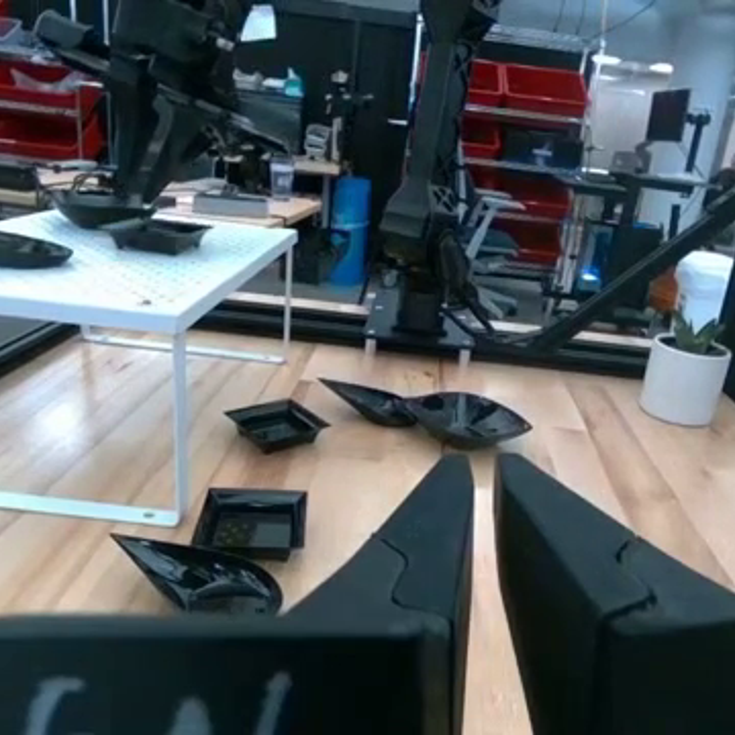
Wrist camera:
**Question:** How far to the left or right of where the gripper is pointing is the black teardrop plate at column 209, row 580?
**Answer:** Left 0.119 m

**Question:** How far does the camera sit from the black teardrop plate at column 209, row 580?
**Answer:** About 0.330 m

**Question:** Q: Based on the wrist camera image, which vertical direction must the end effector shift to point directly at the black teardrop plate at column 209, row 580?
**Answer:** Down

